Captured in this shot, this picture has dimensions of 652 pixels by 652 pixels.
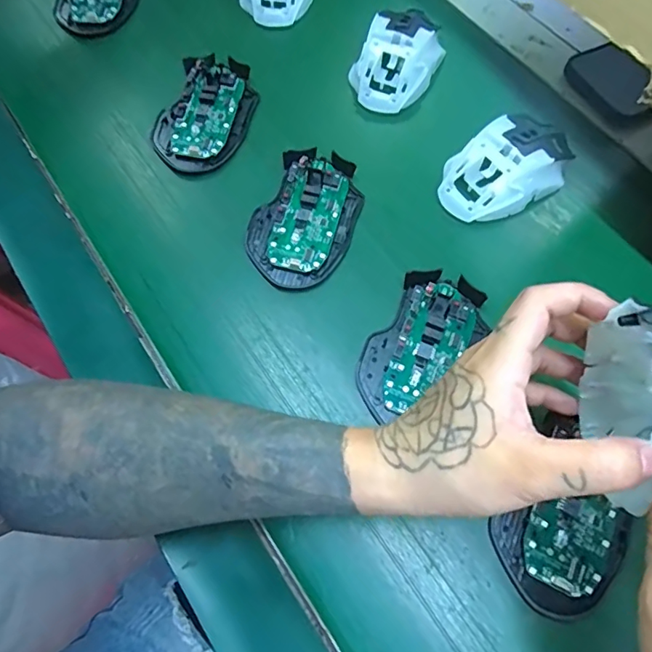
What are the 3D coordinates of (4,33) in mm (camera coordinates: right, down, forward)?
(-369, -336, 565)

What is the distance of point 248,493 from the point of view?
9.83 inches

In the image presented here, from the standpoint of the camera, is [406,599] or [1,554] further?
[1,554]

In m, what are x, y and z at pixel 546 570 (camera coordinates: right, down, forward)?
(0.125, 0.138, 0.283)

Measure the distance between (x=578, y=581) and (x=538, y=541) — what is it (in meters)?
0.028

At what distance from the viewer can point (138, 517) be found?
0.251m

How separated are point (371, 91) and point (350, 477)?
1.083 feet

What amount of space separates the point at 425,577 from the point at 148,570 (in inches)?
11.82

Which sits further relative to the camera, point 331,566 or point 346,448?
point 331,566

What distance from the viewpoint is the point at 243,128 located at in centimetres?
41.8

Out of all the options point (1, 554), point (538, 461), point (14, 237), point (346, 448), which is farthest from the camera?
point (1, 554)

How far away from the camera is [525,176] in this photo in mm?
367

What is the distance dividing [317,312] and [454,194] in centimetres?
14.2

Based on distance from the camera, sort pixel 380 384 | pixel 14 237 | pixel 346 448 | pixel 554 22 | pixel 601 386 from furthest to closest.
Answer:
1. pixel 554 22
2. pixel 14 237
3. pixel 380 384
4. pixel 601 386
5. pixel 346 448

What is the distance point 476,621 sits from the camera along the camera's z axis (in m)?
0.282

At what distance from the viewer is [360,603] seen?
0.286 m

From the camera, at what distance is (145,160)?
1.320ft

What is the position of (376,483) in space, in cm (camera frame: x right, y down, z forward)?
(2.3, 7.3, 23.3)

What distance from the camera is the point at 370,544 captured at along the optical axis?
29.7 centimetres

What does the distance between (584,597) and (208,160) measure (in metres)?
0.393

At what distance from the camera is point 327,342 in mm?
345

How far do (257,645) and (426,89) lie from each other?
43.5cm

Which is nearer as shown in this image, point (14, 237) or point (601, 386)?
point (601, 386)
